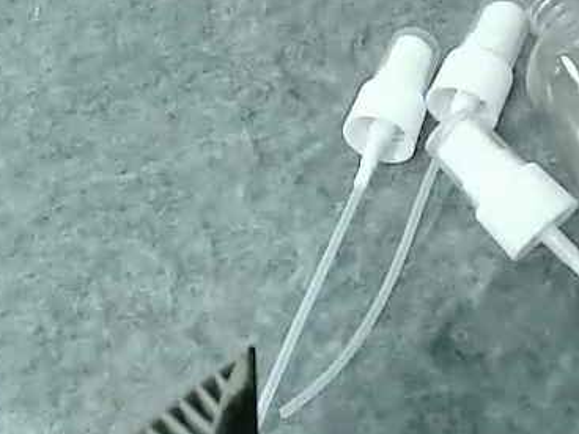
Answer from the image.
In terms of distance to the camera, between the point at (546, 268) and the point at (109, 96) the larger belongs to the point at (109, 96).
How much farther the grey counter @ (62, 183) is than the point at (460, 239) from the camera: 57 mm.
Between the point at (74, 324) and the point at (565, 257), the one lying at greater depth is the point at (74, 324).
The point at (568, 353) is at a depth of 183 mm.
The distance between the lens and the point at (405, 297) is 203 mm.
